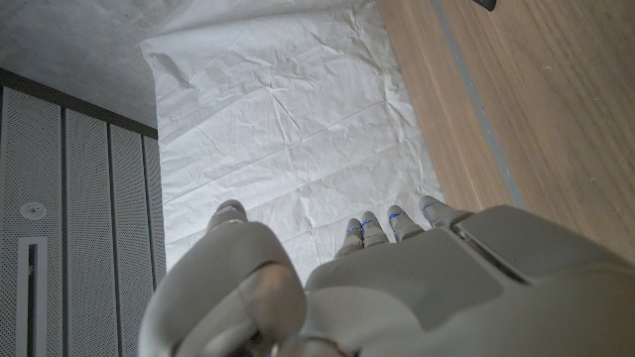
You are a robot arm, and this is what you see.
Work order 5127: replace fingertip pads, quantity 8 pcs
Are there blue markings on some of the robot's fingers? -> Yes, there are.
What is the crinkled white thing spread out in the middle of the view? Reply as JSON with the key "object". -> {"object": "cloth sheet"}
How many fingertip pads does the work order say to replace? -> 8 pcs
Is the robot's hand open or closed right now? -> The hand is open, with its thumb held apart from the fingers.
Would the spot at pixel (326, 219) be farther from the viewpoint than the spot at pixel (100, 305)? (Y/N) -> N
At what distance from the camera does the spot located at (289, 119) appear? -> 64.0cm
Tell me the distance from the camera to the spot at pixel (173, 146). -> 76.2cm
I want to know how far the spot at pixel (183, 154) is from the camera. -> 74.3cm
